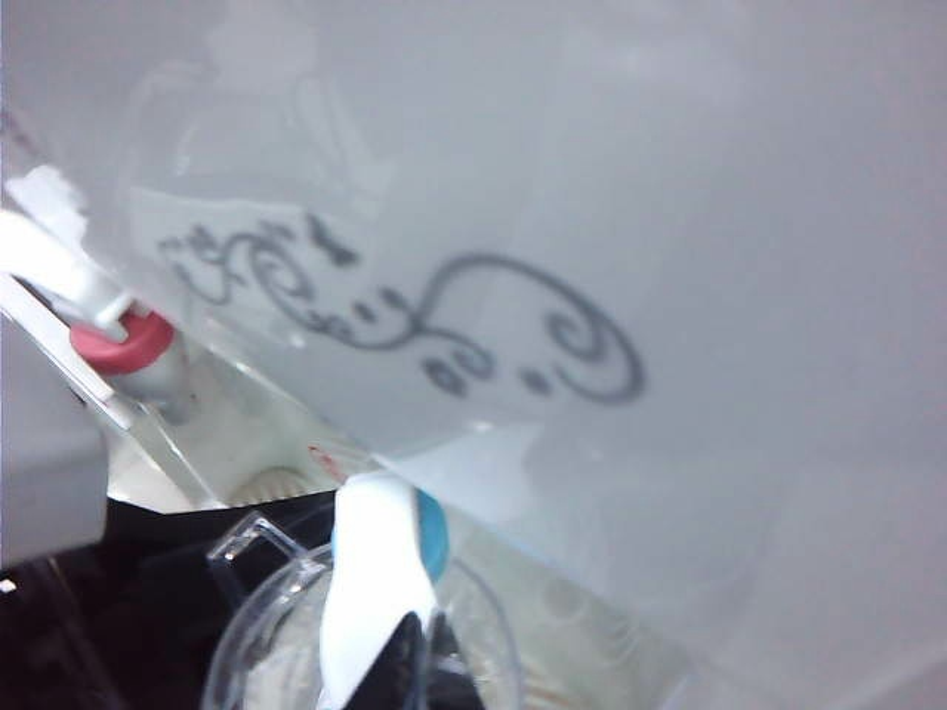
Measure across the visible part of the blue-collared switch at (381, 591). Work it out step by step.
Real span ≈ 1.8 cm
Opposite edges: (331, 585), (435, 598)
Span in the image = sqrt((435 - 331)^2 + (598 - 585)^2) = 105 px
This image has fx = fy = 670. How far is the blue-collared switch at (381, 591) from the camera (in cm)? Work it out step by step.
Depth = focal length * real span / span in the image = 670 * 1.8 / 105 = 11.5 cm
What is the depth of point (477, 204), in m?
0.056
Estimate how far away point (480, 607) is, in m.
0.167
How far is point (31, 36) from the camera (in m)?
0.089
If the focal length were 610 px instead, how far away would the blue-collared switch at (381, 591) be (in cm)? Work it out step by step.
Depth = focal length * real span / span in the image = 610 * 1.8 / 105 = 10.5 cm
